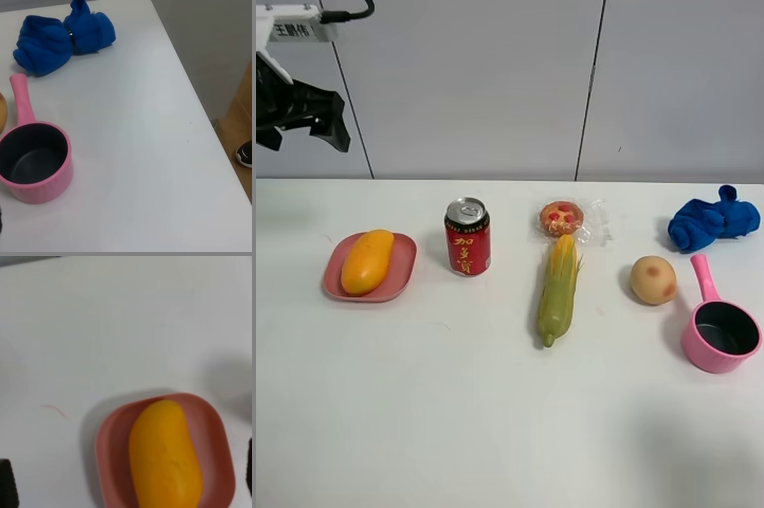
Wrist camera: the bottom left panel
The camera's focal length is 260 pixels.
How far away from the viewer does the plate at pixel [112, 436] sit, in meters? About 0.289 m
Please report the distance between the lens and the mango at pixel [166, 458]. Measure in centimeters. About 24.5 cm
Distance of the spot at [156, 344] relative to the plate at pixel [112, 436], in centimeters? About 11.9 cm
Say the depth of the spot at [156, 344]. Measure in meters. About 0.306 m
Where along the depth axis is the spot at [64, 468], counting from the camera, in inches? About 11.6 in
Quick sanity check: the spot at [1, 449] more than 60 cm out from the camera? No
